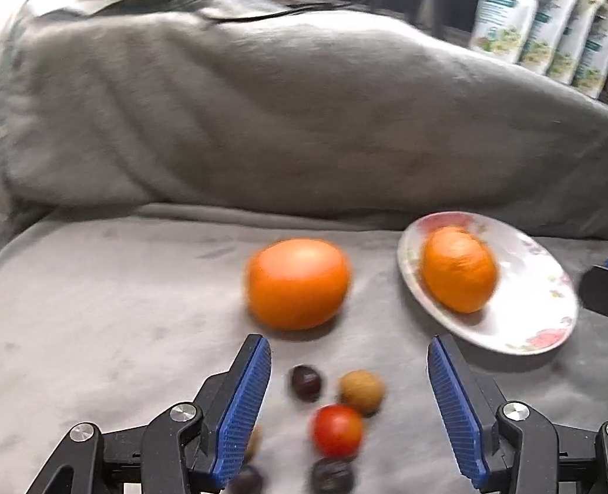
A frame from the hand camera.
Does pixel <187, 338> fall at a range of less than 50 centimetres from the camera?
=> yes
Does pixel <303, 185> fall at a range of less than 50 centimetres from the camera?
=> yes
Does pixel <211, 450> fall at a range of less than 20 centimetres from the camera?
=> yes
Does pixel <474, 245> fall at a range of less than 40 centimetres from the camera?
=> yes
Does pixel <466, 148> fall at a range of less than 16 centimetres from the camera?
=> no
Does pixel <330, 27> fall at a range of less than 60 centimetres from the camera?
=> yes
